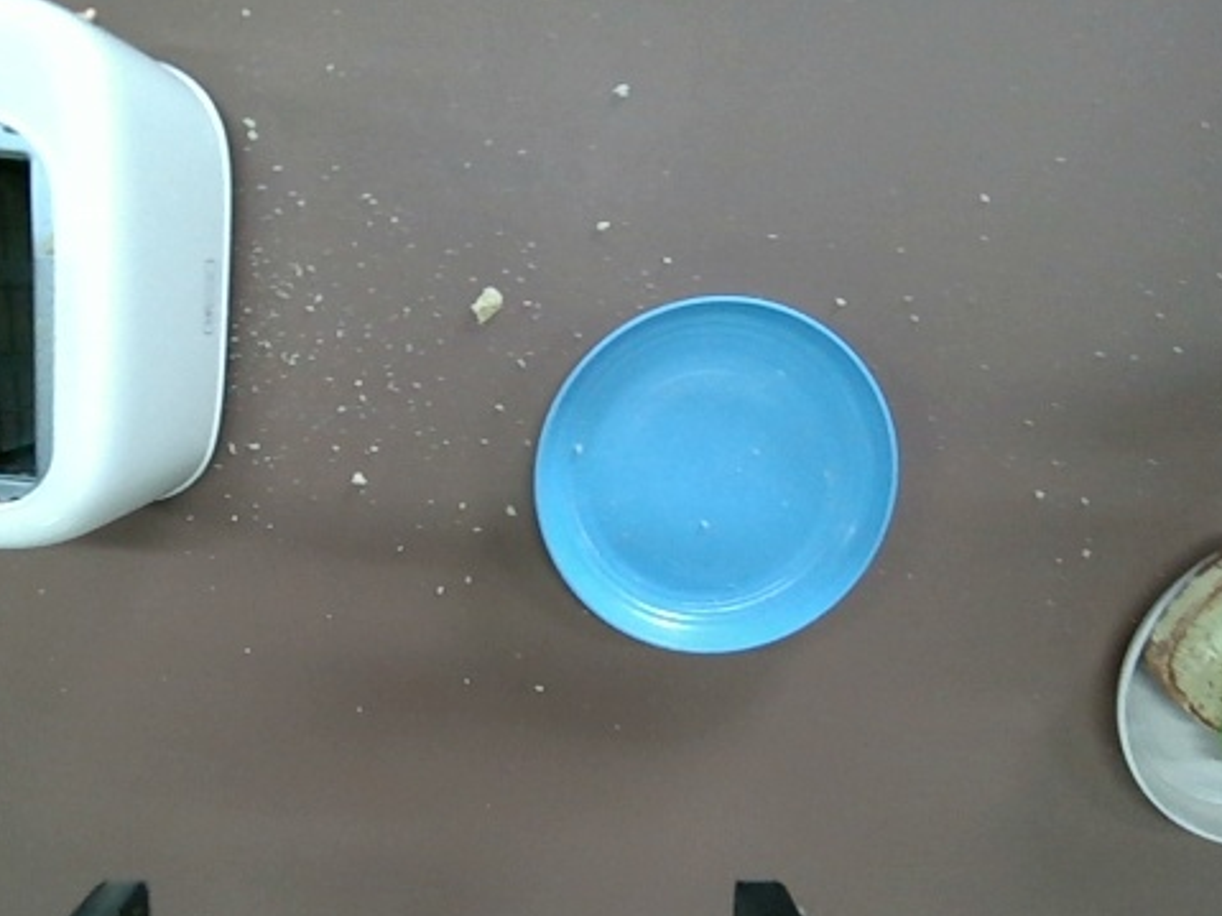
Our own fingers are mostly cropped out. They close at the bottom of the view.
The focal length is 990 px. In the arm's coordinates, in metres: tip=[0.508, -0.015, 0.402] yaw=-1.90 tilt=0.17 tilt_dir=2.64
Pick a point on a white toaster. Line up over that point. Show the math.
White toaster: pixel (67, 159)
Spot straight below the gripper: (510, 455)
Gap right in the image ≈ -0.163 m
Gap up in the image ≈ 0.147 m
Image right, in the arm's axes = (cos(yaw), sin(yaw)) = (cos(-1.90), sin(-1.90)) = (-0.323, -0.946)
Image up, in the arm's axes = (-sin(yaw), cos(yaw)) = (0.946, -0.323)
Move = gap right × image right + gap up × image up = -0.163 × (-0.323, -0.946) + 0.147 × (0.946, -0.323) = (0.192, 0.107) m
Goal = tip + move = (0.508, -0.015) + (0.192, 0.107) = (0.700, 0.092) m
Length of the move = √(0.192² + 0.107²) = 0.220 m
Lined up to begin with (within 0.02 m)? 0.220 ≥ 0.02, so no
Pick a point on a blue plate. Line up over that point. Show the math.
Blue plate: pixel (718, 442)
Spot straight below the gripper: (510, 455)
Gap right in the image ≈ 0.117 m
Gap up in the image ≈ 0.007 m
Image right, in the arm's axes = (cos(yaw), sin(yaw)) = (cos(-1.90), sin(-1.90)) = (-0.323, -0.946)
Image up, in the arm's axes = (-sin(yaw), cos(yaw)) = (0.946, -0.323)
Move = gap right × image right + gap up × image up = 0.117 × (-0.323, -0.946) + 0.007 × (0.946, -0.323) = (-0.031, -0.113) m
Goal = tip + move = (0.508, -0.015) + (-0.031, -0.113) = (0.477, -0.128) m
Length of the move = √((-0.031)² + (-0.113)²) = 0.117 m
Lined up to begin with (within 0.02 m)? 0.117 ≥ 0.02, so no
